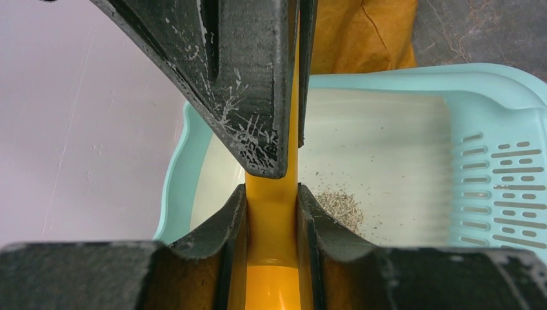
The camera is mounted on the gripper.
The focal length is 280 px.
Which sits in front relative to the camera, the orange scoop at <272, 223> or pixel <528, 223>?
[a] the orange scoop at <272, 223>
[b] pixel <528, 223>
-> [a]
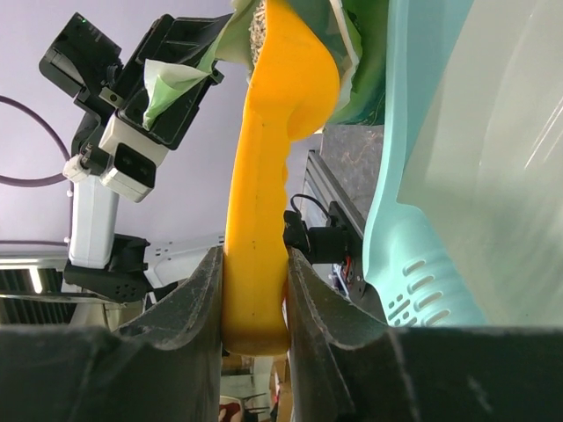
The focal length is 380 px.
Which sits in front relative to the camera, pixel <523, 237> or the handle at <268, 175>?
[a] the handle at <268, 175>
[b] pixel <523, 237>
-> [a]
